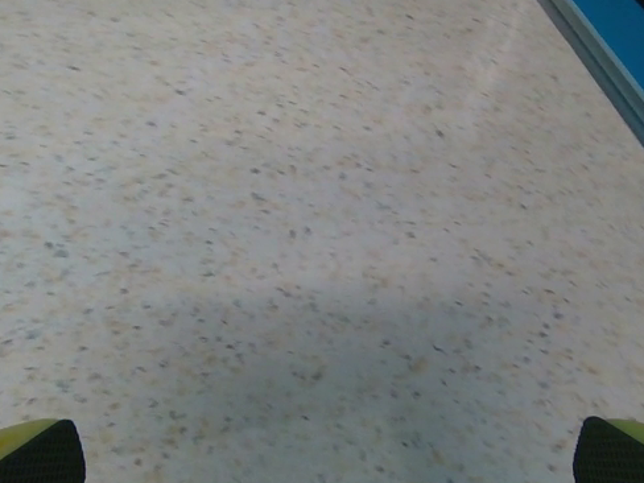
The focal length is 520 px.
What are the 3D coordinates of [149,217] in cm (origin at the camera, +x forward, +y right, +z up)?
(22.2, -7.4, 1.0)

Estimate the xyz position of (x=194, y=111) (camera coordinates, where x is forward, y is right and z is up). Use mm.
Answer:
(261, -64, 65)

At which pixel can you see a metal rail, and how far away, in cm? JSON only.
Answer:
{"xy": [610, 67], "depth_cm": 32.6}

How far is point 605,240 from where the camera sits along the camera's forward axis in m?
0.241

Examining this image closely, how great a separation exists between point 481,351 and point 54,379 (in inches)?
6.20

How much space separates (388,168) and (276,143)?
56 mm

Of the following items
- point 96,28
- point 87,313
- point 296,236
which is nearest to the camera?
point 87,313

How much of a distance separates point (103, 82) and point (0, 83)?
49 millimetres

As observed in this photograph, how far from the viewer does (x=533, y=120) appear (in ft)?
0.939

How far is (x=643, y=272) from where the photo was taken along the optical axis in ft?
0.763

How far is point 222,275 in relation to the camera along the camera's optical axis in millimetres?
209

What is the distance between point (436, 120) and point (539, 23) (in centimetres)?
13.2

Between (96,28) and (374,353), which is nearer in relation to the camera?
(374,353)

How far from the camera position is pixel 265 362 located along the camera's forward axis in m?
0.190

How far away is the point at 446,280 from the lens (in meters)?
0.219

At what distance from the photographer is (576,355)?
204mm

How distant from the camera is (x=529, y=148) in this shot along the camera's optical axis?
0.893 ft

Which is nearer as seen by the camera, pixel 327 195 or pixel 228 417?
pixel 228 417
